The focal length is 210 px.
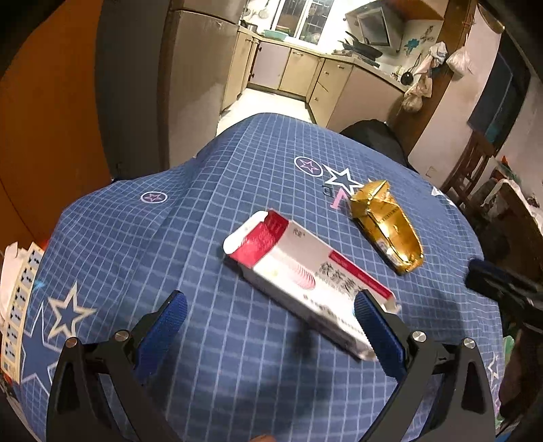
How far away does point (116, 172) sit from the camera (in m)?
0.683

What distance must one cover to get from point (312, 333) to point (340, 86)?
1589 mm

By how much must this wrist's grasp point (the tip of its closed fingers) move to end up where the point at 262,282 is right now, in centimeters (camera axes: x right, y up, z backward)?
(-0.6, 0.0, -1.3)

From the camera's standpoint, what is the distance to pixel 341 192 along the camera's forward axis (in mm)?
265

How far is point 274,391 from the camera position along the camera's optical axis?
110mm

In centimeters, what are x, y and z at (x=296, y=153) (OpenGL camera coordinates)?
(3.9, 12.0, -29.9)

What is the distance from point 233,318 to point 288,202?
13.6 centimetres

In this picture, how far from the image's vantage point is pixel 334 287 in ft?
0.496

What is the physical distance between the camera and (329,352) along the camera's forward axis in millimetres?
134

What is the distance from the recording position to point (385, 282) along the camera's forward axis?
0.617ft

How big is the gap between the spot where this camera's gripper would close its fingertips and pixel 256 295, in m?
0.024

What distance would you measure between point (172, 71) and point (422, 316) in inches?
33.15

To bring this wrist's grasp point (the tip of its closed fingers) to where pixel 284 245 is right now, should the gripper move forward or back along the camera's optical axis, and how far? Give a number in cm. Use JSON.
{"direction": "forward", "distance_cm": 3.1}

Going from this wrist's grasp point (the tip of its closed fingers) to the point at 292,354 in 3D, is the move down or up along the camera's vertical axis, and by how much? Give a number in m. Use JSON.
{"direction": "down", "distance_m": 0.051}

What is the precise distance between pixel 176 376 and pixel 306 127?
44.2 centimetres

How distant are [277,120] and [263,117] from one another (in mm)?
30

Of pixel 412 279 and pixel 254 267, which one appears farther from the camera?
pixel 412 279

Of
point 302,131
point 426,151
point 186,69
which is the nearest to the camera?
point 302,131

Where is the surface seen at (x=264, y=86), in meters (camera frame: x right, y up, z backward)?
(-0.084, 2.047, -2.404)

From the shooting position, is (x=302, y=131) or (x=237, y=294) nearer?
(x=237, y=294)

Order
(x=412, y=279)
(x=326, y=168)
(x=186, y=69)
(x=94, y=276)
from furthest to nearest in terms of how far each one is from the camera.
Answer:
(x=186, y=69)
(x=326, y=168)
(x=412, y=279)
(x=94, y=276)

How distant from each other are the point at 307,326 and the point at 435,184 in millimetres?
1831

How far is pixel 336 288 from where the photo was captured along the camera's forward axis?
0.151 meters

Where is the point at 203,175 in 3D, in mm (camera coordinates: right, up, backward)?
(-76, 64, -220)

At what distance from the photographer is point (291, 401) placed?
0.350 feet

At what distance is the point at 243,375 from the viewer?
113 millimetres

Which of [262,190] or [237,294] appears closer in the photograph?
[237,294]
